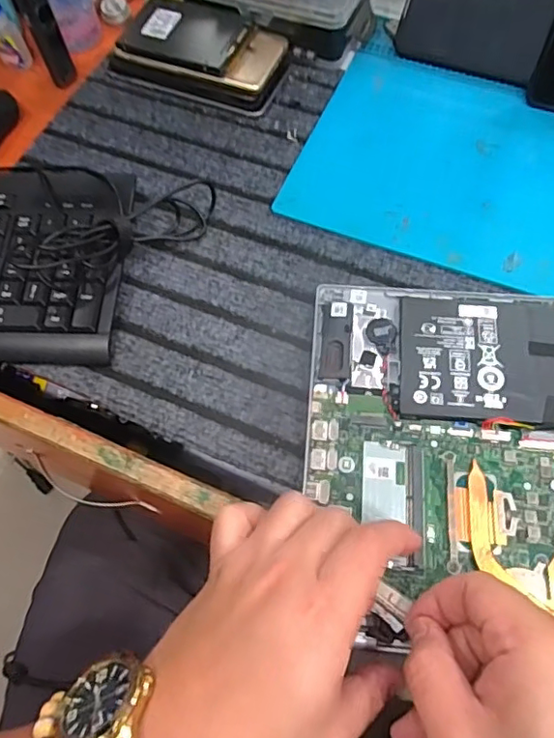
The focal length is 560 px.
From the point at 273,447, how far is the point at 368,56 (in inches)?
14.20

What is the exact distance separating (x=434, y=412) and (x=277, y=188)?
8.48 inches

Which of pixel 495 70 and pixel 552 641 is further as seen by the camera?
pixel 495 70

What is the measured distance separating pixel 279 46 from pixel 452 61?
0.15 meters

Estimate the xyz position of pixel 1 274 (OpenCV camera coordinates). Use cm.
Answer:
(-19.1, -6.6, 39.0)

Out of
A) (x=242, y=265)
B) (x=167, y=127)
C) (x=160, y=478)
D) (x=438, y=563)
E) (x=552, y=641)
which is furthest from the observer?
(x=167, y=127)

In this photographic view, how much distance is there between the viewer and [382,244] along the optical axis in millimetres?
415

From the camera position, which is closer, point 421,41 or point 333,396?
point 333,396

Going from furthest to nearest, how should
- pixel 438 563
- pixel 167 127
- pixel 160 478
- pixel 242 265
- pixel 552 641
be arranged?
pixel 167 127
pixel 242 265
pixel 160 478
pixel 438 563
pixel 552 641

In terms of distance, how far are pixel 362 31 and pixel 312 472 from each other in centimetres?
40.5

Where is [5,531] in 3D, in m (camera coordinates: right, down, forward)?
(-0.520, 0.311, 1.088)

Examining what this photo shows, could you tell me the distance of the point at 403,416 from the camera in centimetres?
34.8

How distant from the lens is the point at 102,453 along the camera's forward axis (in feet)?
1.19

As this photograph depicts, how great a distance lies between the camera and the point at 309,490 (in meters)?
0.33

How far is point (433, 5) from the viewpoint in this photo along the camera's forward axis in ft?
1.54

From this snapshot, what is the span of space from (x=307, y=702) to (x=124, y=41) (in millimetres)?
485

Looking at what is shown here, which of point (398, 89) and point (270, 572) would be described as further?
point (398, 89)

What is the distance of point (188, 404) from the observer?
36.9cm

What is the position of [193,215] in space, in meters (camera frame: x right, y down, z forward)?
(-0.063, -0.117, 0.426)

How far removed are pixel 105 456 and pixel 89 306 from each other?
0.332 feet

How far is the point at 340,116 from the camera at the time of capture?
1.520ft

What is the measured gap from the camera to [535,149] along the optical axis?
1.457ft

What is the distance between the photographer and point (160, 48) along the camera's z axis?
45.7 centimetres
